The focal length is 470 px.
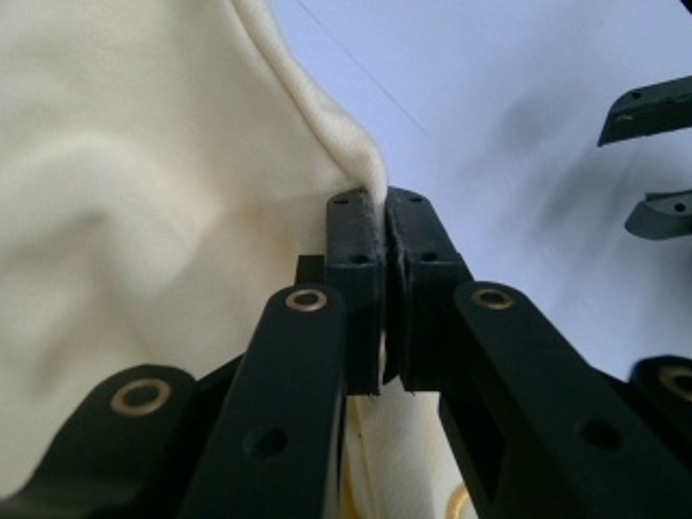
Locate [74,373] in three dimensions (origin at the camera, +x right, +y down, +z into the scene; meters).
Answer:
(-0.080, 0.034, 0.139)

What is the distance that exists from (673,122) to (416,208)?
0.20 meters

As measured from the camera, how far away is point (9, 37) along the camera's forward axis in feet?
0.45

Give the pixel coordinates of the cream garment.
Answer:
(107, 195)

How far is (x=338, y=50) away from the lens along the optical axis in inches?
9.13

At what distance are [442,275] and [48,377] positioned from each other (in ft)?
0.39

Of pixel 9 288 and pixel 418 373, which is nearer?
pixel 418 373

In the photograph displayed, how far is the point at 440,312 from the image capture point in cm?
8.9

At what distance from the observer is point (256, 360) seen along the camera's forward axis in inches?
2.55

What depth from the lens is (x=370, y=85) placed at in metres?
0.24

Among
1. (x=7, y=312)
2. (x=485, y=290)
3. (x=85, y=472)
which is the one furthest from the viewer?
(x=7, y=312)

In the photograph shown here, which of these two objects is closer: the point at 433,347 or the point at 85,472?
the point at 85,472

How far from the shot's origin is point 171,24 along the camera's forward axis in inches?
6.26

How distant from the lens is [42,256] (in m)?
0.13

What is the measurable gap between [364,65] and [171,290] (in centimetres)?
15.4

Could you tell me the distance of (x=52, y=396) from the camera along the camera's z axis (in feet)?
0.44

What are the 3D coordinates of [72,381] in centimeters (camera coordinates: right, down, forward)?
(-8.1, 3.6, 13.8)
